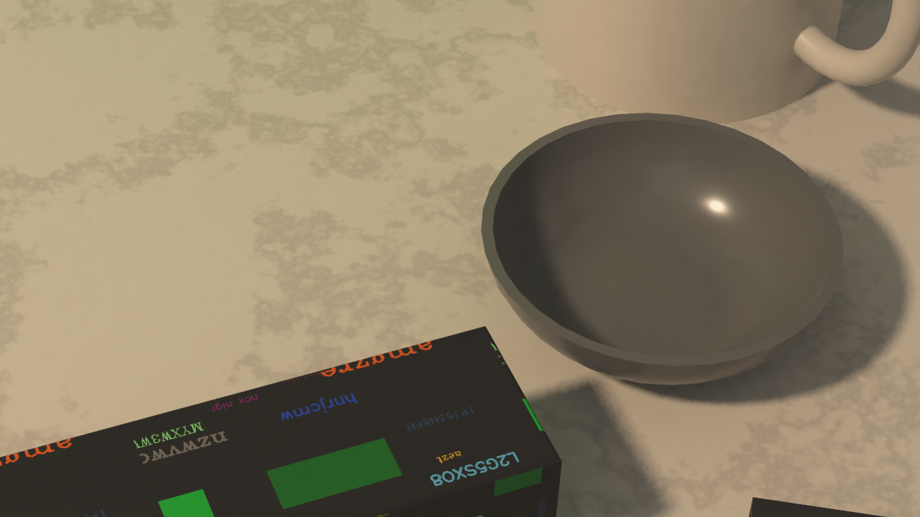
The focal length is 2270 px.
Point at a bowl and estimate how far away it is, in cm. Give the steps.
Pixel: (661, 247)
Opposite edges: (482, 213), (836, 284)
Span in the image = √((836 - 482)² + (284 - 213)²) = 361 px
True span ≈ 9.2 cm
Depth = focal length × true span / span in the image = 2270 × 9.2 / 361 = 57.9 cm
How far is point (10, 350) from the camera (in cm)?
58.1
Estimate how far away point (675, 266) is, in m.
0.61
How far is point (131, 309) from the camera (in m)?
0.59
